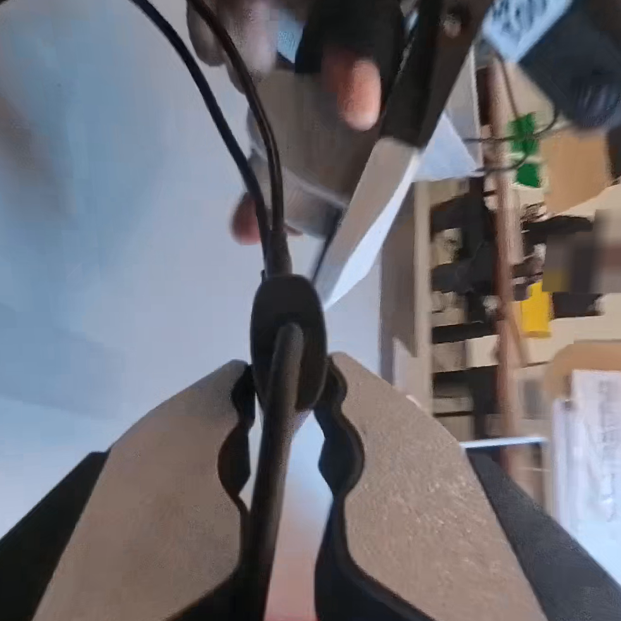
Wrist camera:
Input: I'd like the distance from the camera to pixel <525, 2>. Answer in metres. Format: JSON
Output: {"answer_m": 0.225}
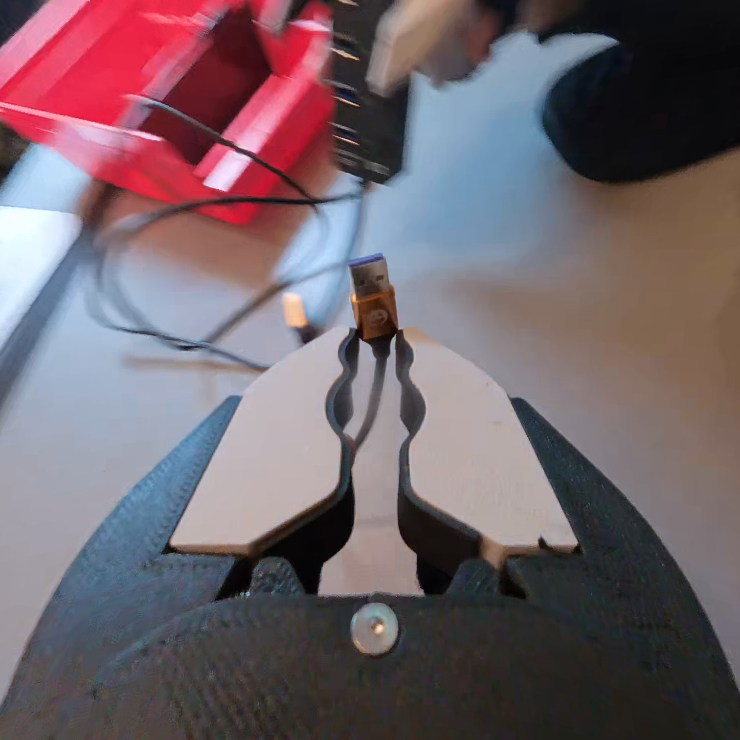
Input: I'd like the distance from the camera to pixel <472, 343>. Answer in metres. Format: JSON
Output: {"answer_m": 0.260}
